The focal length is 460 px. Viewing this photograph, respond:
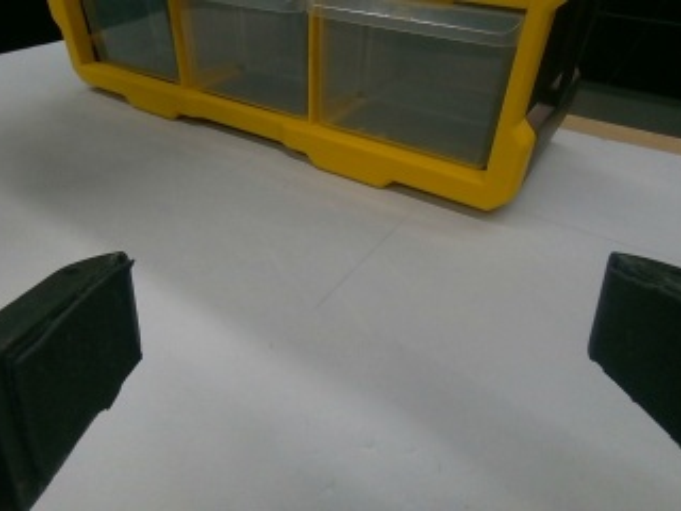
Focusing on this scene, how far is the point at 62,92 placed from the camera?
1.352 feet

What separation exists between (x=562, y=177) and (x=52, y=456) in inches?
12.86

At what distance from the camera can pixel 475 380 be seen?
7.06 inches

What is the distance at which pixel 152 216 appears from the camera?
26.1 centimetres

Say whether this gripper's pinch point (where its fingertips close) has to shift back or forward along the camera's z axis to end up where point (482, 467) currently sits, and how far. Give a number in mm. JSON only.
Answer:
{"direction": "forward", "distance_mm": 39}

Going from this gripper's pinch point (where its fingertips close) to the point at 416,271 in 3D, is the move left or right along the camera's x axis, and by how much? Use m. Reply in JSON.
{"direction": "right", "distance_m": 0.032}

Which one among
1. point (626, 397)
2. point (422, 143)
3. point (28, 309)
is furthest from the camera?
point (422, 143)

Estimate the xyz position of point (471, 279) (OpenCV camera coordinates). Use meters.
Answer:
(0.063, 0.012, 0.227)

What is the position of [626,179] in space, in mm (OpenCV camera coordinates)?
(192, -51, 316)

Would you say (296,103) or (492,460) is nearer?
(492,460)

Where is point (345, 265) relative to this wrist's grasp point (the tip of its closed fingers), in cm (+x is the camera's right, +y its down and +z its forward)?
(-0.2, -0.2, 12.0)

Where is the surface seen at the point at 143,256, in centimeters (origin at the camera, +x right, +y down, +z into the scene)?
(-10.0, 0.1, 23.2)

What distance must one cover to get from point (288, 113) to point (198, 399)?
20.9cm

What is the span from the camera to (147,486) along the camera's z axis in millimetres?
142

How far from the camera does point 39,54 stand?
0.50 meters

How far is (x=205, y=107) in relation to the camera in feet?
1.12

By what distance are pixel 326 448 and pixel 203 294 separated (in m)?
0.09

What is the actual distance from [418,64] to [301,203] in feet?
0.33

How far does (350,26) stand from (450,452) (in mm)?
221

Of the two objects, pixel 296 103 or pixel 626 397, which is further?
pixel 296 103

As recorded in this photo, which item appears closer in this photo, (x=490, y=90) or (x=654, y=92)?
(x=490, y=90)

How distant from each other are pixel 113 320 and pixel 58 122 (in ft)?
1.16

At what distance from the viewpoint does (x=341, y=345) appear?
0.627 ft

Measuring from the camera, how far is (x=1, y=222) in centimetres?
24.9

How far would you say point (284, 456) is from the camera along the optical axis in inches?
5.98

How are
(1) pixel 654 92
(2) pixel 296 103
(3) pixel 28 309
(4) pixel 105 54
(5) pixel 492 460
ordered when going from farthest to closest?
1. (1) pixel 654 92
2. (4) pixel 105 54
3. (2) pixel 296 103
4. (5) pixel 492 460
5. (3) pixel 28 309

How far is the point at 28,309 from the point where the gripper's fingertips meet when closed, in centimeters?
6.9
